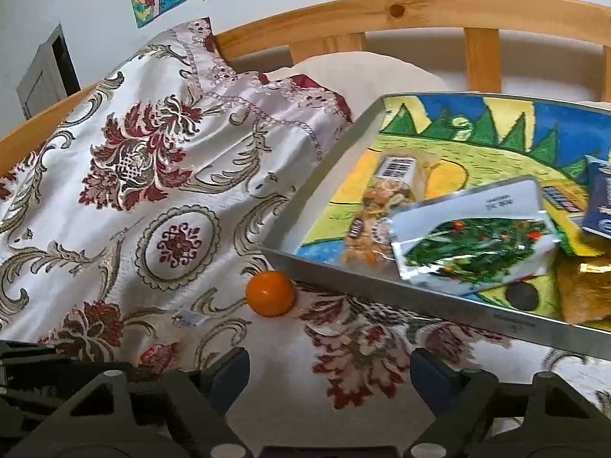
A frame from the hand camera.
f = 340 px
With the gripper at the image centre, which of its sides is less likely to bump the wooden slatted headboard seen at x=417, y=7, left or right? left
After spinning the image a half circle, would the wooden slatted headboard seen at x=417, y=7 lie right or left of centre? left
